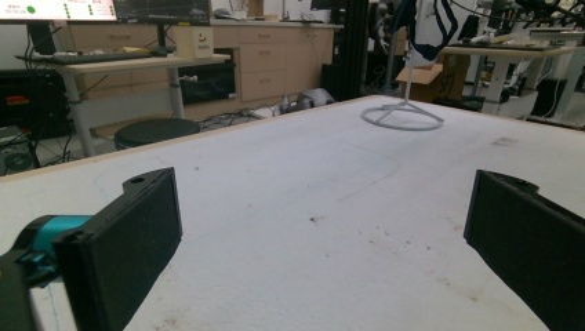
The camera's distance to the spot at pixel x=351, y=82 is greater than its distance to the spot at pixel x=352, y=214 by 1.61 m.
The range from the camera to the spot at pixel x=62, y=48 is 2.02 m.
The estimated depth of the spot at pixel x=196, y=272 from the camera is 0.19 m.
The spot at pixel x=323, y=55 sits 3.36 m from the camera.
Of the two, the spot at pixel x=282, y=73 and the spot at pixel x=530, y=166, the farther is the spot at pixel x=282, y=73.
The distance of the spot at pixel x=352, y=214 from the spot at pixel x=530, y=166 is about 0.26 m.
